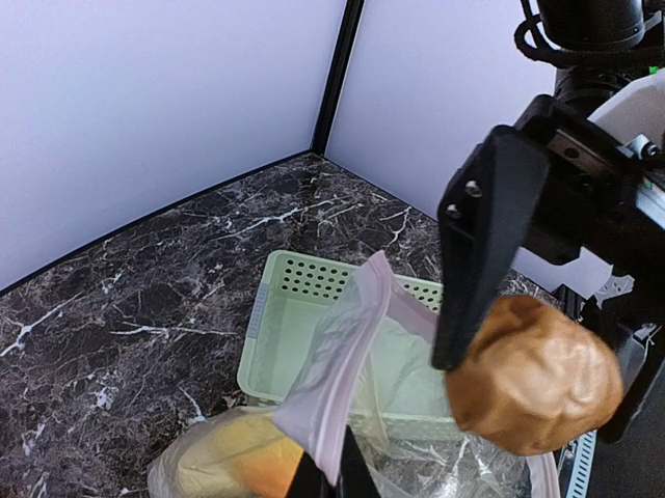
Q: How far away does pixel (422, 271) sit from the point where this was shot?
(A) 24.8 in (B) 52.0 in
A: (A) 24.8 in
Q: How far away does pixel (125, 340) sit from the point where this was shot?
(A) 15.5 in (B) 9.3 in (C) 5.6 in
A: (A) 15.5 in
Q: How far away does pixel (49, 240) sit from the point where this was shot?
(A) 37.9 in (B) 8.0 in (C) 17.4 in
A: (C) 17.4 in
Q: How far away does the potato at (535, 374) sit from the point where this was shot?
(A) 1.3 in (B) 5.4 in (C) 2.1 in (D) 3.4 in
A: (D) 3.4 in
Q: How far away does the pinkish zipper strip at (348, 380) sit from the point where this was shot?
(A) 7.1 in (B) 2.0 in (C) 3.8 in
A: (C) 3.8 in
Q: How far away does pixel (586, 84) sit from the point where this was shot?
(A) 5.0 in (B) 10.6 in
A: (A) 5.0 in
